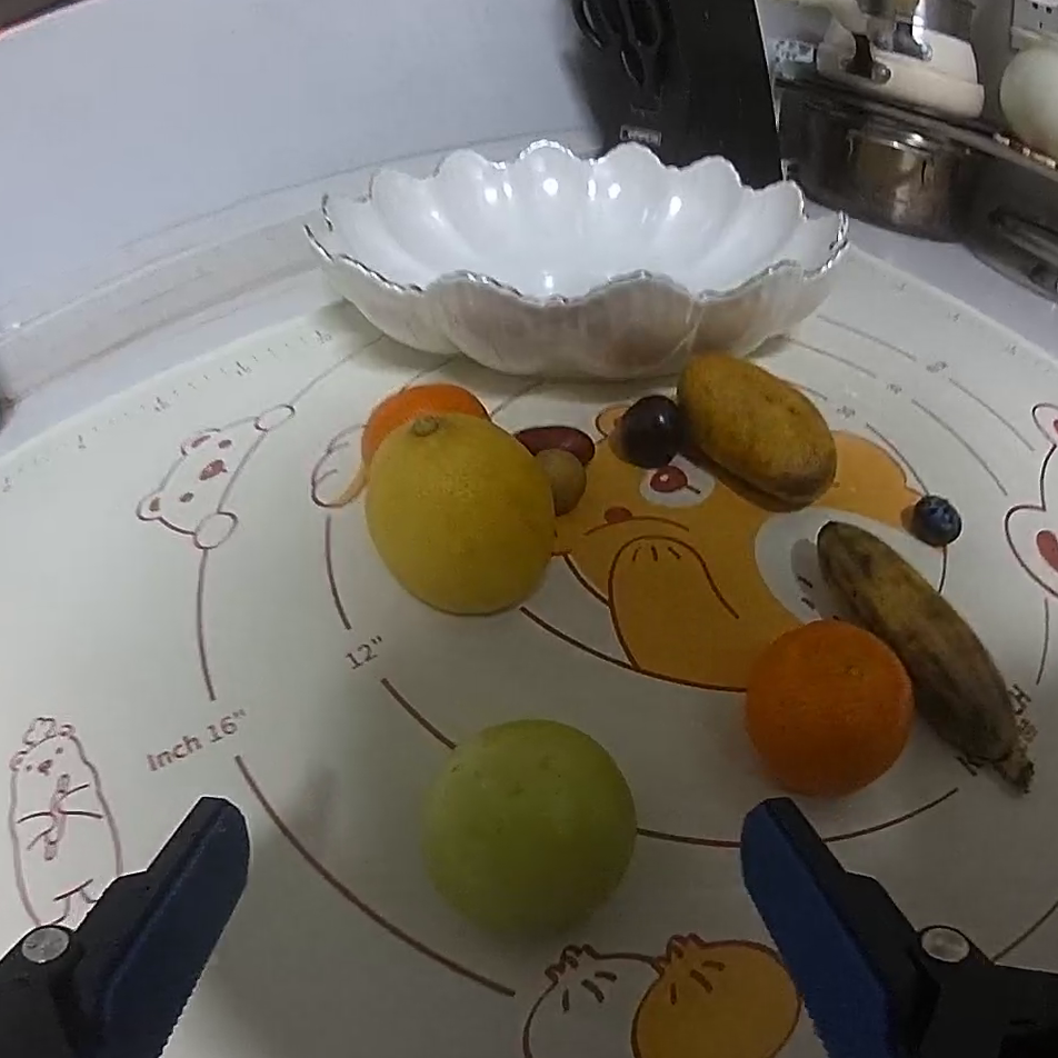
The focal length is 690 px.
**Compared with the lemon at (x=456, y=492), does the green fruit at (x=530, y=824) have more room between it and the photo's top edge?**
yes

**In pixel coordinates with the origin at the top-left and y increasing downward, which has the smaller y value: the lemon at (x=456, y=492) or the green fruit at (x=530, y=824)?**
the lemon

